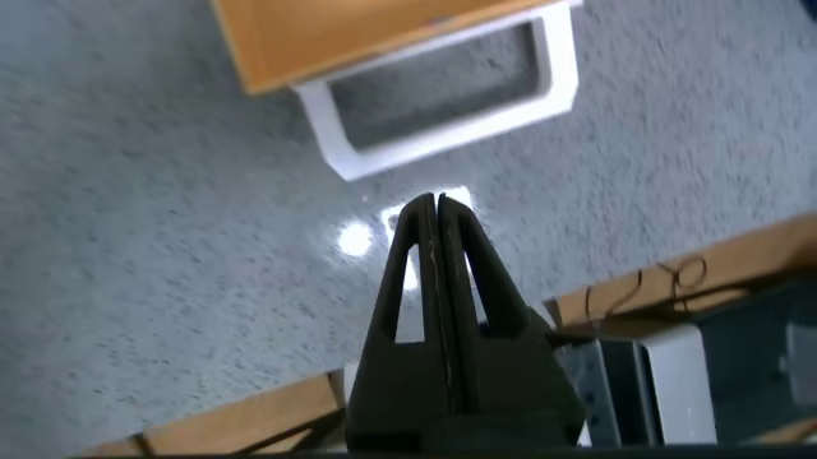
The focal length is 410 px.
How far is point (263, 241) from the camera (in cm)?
26.4
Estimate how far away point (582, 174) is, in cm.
27.9
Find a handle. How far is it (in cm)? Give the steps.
Location: (355, 163)
Edges: (315, 134), (573, 52)
Size in the image = √((573 − 315)² + (134 − 52)²) = 271 px
Real size ≈ 14.5 cm
Distance from the camera = focal length × real size / size in the image = 410 × 14.5 / 271 = 21.9 cm
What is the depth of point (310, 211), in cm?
26.2
